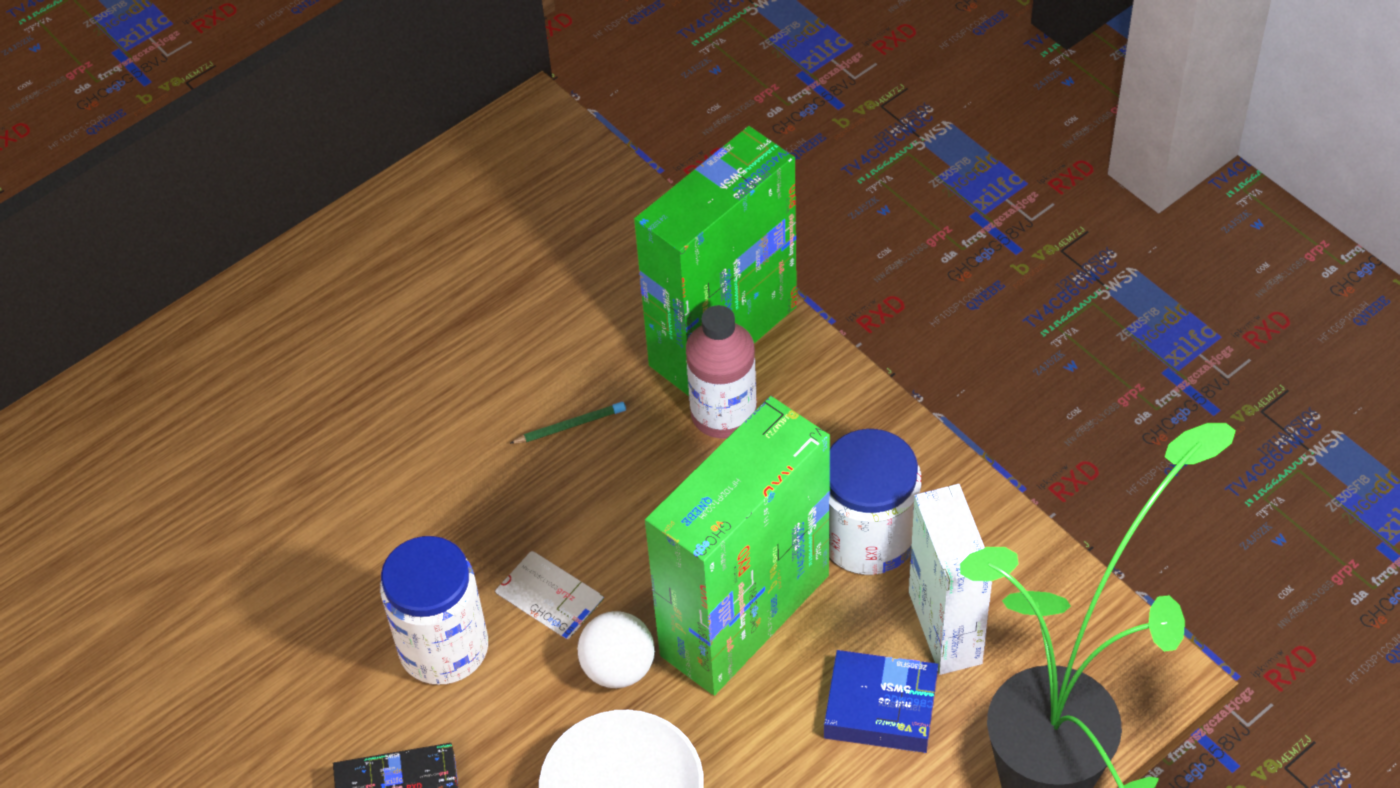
Q1. Checking: how far is the box @ (740, 544) from my camera right now? In meters, please.
A1. 1.9 meters.

Q2. Please report the distance between the lens and point (679, 623). In meters, please.
A2. 2.0 meters.

Q3. Depth of the pencil @ (571, 423) from the viewer? In meters, please.
A3. 2.2 meters.

Q4. Estimate how far from the lens the bottle @ (720, 373) is. In meters, please.
A4. 2.1 meters.

Q5. Quick one: depth of point (666, 609)? In meters, please.
A5. 2.0 meters.

